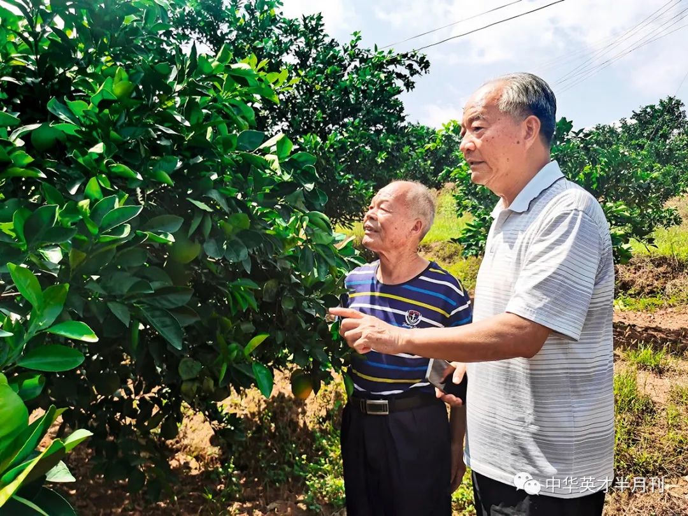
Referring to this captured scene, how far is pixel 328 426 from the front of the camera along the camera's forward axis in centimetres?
353

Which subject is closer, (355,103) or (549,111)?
(549,111)

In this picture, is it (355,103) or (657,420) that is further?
(355,103)

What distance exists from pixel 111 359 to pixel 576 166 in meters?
5.99

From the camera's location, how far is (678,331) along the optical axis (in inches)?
220

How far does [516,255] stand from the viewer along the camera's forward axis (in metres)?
1.47

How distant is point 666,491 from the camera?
2.93 metres

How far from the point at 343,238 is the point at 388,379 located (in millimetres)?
580

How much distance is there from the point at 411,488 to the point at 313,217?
42.5 inches

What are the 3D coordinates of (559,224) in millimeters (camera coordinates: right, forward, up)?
(555, 1367, 86)

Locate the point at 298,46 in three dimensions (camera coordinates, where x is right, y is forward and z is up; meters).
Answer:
(-0.62, 7.21, 2.87)

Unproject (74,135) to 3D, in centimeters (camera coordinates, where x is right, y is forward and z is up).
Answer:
(-65, 128, 29)

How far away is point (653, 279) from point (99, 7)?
7.84m

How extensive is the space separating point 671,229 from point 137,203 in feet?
40.6

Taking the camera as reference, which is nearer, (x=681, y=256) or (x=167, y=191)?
(x=167, y=191)

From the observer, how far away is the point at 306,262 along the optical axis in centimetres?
143

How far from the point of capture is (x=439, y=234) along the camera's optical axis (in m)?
11.1

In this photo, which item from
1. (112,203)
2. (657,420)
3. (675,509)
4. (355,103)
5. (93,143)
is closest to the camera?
(112,203)

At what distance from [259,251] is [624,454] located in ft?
9.10

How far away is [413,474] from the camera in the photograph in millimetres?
1876

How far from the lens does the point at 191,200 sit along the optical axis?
1.19 m

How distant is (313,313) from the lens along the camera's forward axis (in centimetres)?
155

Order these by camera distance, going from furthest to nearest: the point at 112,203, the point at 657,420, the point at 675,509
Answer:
the point at 657,420
the point at 675,509
the point at 112,203
